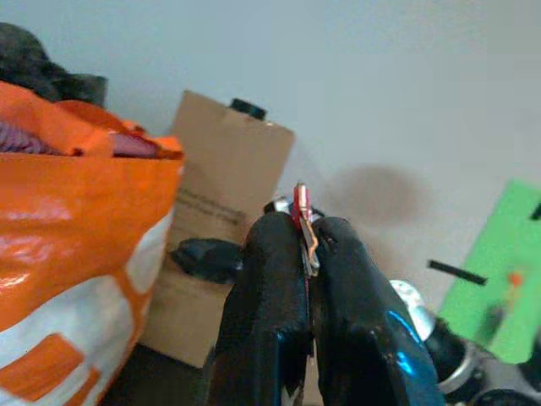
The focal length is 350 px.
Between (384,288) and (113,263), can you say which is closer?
(384,288)

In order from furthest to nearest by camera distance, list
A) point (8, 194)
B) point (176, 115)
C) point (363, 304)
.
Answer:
1. point (176, 115)
2. point (8, 194)
3. point (363, 304)

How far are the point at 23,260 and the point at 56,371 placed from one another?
4.71 inches

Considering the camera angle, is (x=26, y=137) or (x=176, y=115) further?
(x=176, y=115)

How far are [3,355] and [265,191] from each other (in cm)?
36.2

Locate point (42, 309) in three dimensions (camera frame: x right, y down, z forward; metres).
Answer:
(-0.191, 0.086, 0.281)

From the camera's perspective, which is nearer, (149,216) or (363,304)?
(363,304)

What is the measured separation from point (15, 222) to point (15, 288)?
0.172 ft

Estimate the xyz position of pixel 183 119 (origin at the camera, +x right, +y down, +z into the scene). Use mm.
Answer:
(-136, -130, 516)

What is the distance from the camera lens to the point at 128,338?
433 mm

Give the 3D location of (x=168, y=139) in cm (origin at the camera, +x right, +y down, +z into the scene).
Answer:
(-15.1, -9.6, 48.9)

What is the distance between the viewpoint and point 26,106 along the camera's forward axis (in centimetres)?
28.6

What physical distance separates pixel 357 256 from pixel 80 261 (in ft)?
0.981

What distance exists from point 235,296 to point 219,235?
1.604 feet

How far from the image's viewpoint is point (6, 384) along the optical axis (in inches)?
10.84

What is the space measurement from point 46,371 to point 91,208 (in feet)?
0.492

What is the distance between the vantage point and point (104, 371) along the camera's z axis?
0.385 metres

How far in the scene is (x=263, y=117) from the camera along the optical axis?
1.789ft

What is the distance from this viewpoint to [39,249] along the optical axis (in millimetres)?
265

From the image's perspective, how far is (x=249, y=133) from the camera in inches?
20.46

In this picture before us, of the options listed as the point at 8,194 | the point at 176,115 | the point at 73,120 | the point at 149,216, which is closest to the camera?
the point at 8,194

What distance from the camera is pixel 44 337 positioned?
290 mm

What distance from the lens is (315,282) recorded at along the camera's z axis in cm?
7.1
